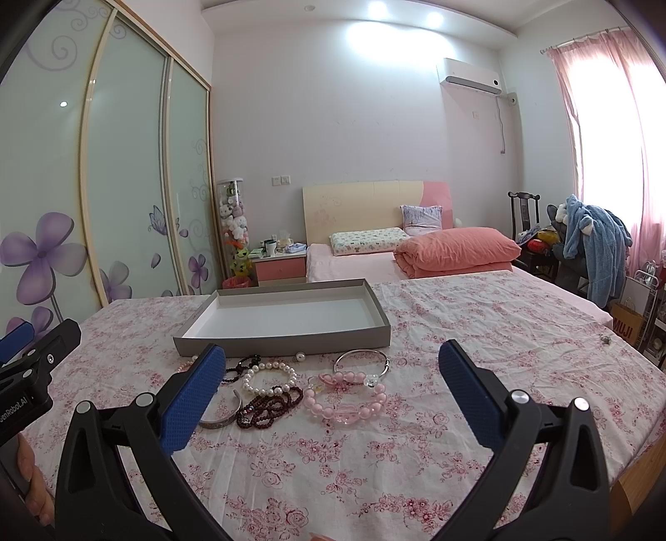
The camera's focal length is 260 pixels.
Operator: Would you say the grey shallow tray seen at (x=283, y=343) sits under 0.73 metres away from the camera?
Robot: yes
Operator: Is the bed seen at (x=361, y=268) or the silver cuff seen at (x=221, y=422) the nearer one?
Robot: the silver cuff
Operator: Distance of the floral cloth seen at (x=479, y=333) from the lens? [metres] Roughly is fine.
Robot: 0.3 metres
